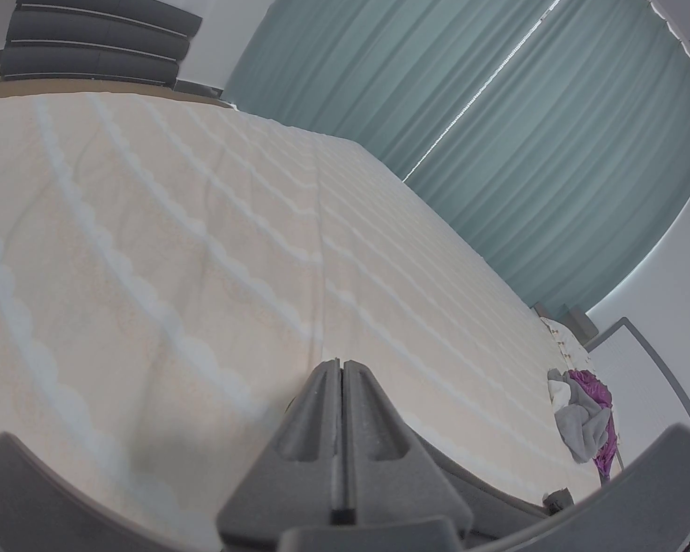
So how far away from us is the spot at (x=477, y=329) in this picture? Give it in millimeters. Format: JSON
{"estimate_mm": 453}
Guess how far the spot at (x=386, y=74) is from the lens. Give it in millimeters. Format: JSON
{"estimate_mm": 1175}
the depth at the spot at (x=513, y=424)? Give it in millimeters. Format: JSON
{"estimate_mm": 309}
